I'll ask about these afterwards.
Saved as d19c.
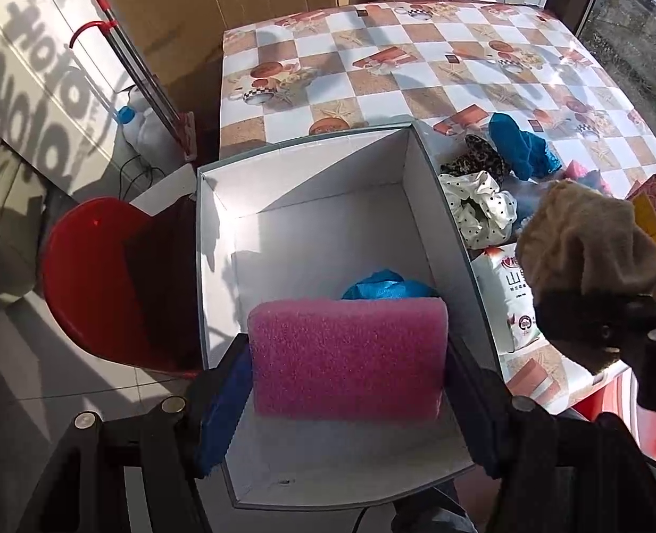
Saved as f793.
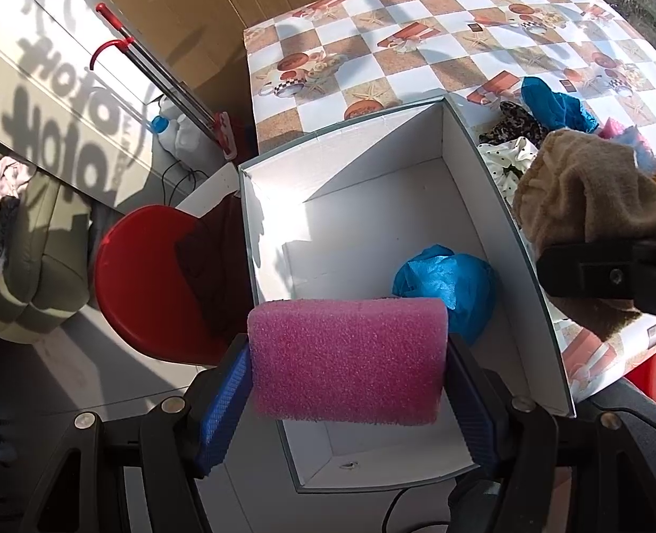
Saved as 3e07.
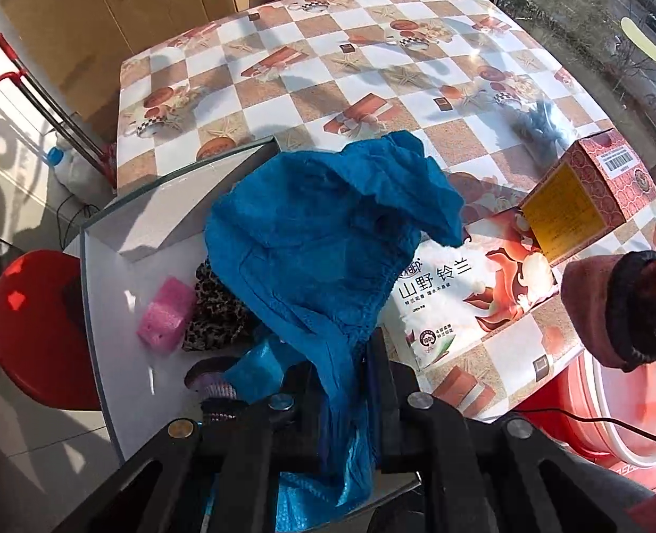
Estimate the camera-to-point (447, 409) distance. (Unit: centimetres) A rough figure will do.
7

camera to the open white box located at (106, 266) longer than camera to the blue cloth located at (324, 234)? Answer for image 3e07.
Yep

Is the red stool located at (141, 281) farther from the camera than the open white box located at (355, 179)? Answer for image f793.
Yep

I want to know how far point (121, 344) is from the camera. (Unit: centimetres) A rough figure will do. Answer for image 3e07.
25

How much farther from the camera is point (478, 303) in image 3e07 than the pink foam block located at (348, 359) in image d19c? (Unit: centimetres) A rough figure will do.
13

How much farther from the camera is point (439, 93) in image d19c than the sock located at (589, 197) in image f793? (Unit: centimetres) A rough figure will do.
33

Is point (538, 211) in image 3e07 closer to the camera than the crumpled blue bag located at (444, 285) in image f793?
Nope

